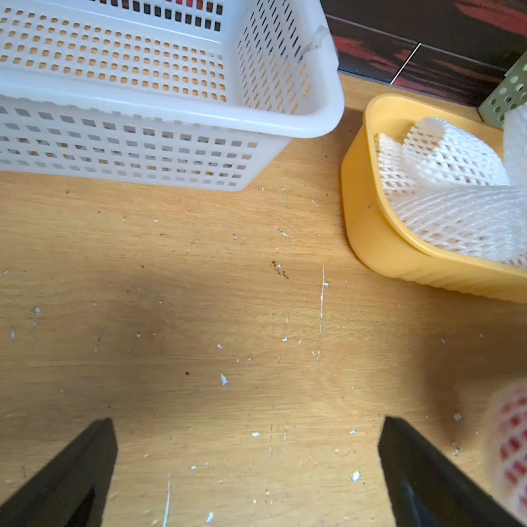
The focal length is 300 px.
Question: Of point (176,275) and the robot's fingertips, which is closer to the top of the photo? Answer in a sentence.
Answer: Point (176,275) is nearer the top of the photo than the robot's fingertips.

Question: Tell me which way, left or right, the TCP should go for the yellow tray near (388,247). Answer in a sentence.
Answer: It's right for the yellow tray.

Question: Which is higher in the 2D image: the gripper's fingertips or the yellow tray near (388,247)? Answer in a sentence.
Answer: In the 2D image, the yellow tray near (388,247) appears higher than the gripper's fingertips.

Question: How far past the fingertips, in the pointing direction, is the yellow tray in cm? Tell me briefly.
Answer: Still 15.6 centimeters.

